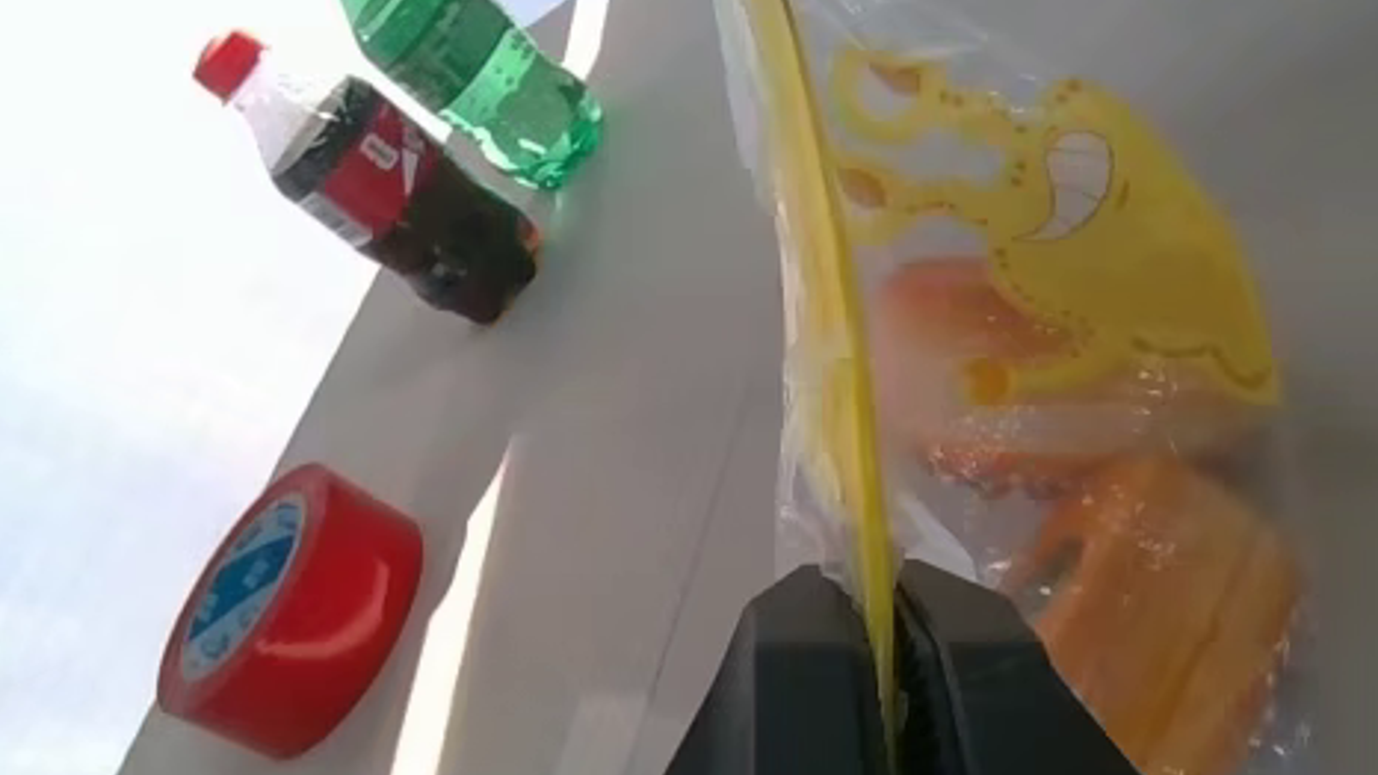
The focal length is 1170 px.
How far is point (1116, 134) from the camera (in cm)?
19.2
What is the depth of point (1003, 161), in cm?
18.6
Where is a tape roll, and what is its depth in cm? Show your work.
Position in the image: (294, 616)
Edge pixels: (226, 737), (362, 492)
Apparent span = √((362 − 226)² + (737 − 492)²) = 280 px
Physical span ≈ 10.7 cm
Depth = focal length × physical span / apparent span = 1170 × 10.7 / 280 = 44.7 cm
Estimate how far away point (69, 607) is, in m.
0.778
